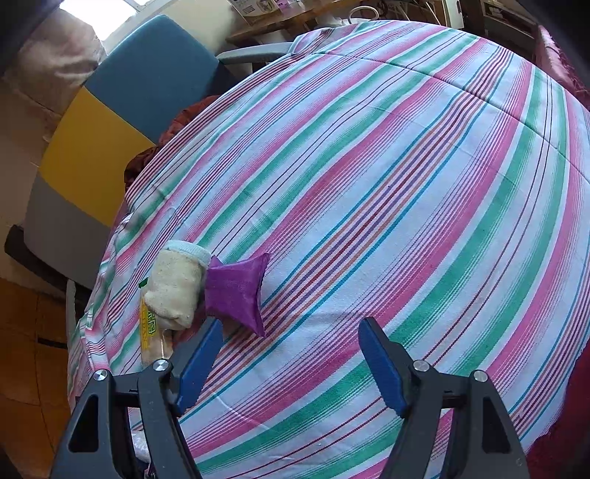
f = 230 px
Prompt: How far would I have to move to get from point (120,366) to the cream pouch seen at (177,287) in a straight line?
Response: 8.3 in

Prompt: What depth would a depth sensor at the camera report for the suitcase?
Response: suitcase not found

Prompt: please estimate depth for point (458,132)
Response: 5.2 in

